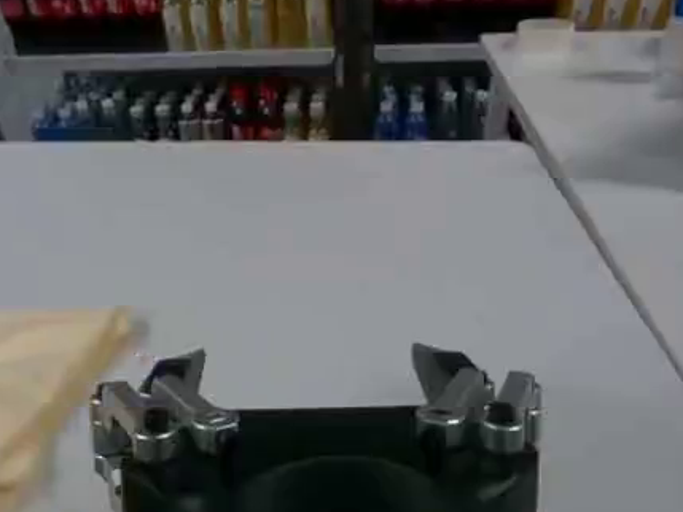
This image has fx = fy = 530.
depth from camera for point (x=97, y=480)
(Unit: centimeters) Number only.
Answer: 27.7
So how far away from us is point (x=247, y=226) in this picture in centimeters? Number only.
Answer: 49.3
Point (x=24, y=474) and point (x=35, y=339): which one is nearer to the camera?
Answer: point (x=24, y=474)
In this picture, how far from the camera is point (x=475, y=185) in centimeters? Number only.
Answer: 56.3
